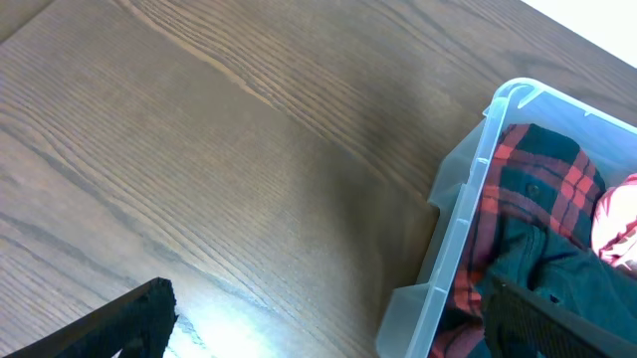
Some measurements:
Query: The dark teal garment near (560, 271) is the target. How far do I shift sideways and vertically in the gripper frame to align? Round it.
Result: 0.16 meters right / 0.08 meters down
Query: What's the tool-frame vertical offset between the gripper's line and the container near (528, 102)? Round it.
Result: 0.01 meters up
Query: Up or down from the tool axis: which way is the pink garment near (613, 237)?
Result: down
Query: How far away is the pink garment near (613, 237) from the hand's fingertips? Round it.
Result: ~0.30 meters
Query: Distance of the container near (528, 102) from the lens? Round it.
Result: ~0.28 meters
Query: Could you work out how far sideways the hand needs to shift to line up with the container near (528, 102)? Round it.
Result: 0.18 meters right
